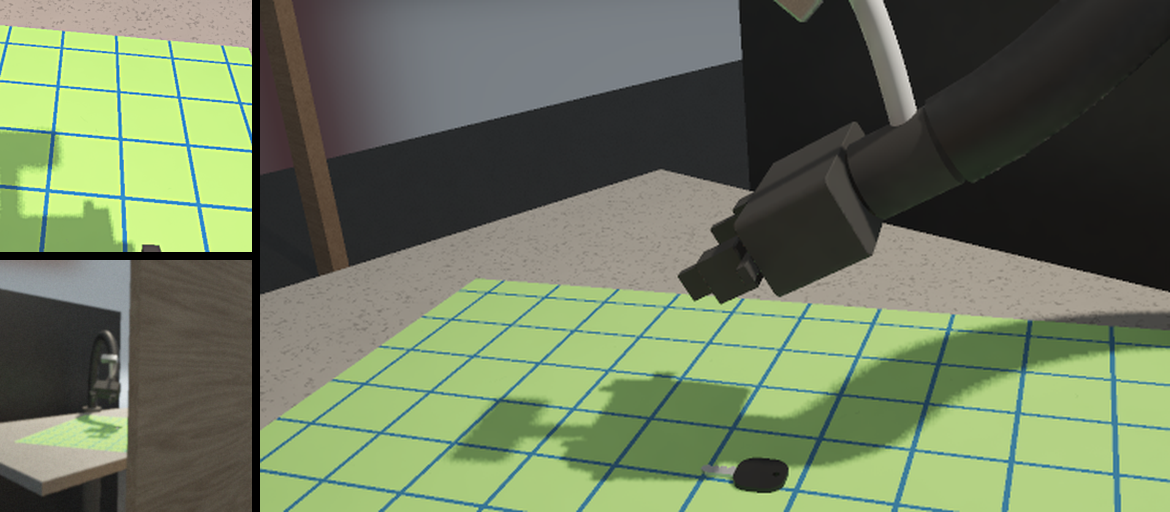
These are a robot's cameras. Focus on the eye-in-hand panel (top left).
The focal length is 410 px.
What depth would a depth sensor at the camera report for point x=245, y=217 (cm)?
about 29.3 centimeters
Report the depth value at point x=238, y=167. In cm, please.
about 32.1 centimeters
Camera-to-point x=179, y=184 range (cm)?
about 30.1 centimeters
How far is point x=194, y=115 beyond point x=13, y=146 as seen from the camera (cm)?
about 5.5 centimeters
